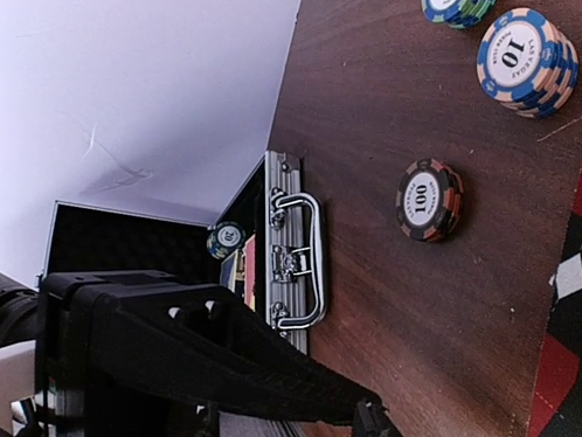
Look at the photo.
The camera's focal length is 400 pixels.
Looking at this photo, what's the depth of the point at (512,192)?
Maybe 0.145 m.
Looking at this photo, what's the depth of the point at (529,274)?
Maybe 0.133 m.
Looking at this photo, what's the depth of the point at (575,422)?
Maybe 0.098 m.
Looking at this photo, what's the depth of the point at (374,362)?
Maybe 0.217 m.
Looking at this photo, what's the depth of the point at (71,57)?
Maybe 0.404 m.
